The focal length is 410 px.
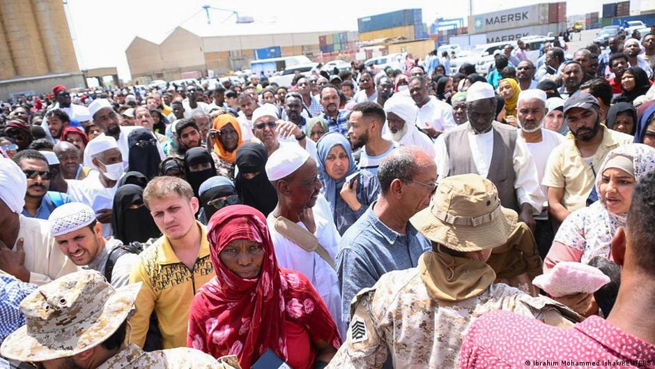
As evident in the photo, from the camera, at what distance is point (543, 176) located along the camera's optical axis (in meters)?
3.73

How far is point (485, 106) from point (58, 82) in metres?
41.7

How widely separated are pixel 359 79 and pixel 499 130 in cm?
584

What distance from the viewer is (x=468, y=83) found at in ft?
23.7

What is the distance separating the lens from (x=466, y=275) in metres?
1.47

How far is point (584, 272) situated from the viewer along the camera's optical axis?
154cm

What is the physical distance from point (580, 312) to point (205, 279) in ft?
6.23

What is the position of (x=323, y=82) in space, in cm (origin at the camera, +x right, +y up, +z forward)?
(-11, 284, 1147)

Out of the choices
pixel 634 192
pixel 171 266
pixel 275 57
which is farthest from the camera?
pixel 275 57

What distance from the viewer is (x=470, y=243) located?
147cm

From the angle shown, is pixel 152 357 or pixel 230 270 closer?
pixel 152 357

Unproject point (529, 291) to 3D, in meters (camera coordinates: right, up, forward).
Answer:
(1.21, -0.64, 2.47)

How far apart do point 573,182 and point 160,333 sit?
10.4 ft

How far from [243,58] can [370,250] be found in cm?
5815

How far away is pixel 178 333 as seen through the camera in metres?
2.30

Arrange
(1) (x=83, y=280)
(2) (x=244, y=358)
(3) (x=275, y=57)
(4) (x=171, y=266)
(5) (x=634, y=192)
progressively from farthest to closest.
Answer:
(3) (x=275, y=57), (4) (x=171, y=266), (2) (x=244, y=358), (1) (x=83, y=280), (5) (x=634, y=192)

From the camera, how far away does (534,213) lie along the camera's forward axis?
3416 millimetres

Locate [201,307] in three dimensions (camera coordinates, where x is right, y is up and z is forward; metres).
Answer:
(-0.64, -0.62, 2.06)

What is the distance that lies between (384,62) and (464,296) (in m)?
29.9

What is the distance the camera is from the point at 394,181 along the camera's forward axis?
6.98 feet

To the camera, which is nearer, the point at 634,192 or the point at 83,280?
the point at 634,192

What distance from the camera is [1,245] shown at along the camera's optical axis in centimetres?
257

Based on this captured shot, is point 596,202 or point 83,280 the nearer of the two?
point 83,280
